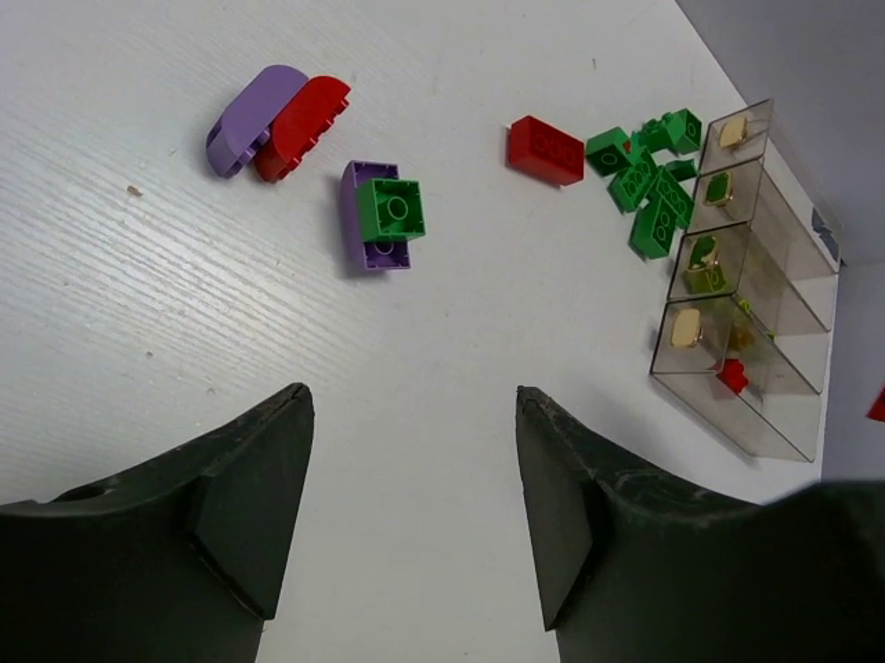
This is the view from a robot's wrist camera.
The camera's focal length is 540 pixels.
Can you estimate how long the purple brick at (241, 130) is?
6.6 cm.

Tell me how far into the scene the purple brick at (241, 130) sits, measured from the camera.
26.4 cm.

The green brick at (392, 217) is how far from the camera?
30.0 cm.

